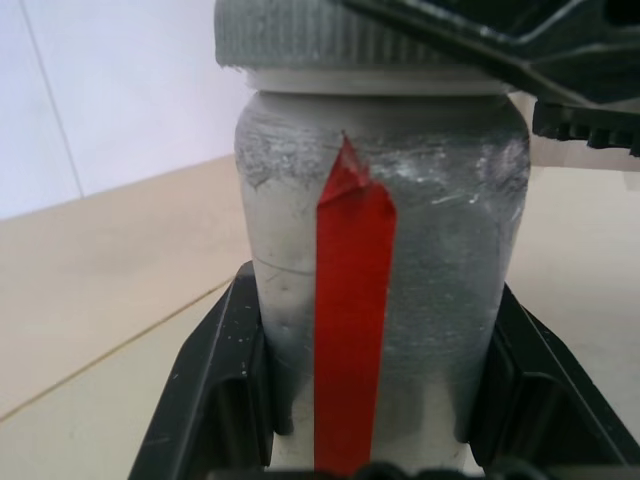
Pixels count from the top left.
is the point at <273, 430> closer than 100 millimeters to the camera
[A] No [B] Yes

B

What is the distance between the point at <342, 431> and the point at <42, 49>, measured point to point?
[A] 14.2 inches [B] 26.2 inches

B

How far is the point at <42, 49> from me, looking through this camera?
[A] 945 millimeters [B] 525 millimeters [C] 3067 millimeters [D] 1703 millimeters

B

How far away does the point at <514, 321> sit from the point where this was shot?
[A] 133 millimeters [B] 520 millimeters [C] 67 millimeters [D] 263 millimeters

C

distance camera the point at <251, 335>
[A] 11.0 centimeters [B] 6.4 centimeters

B

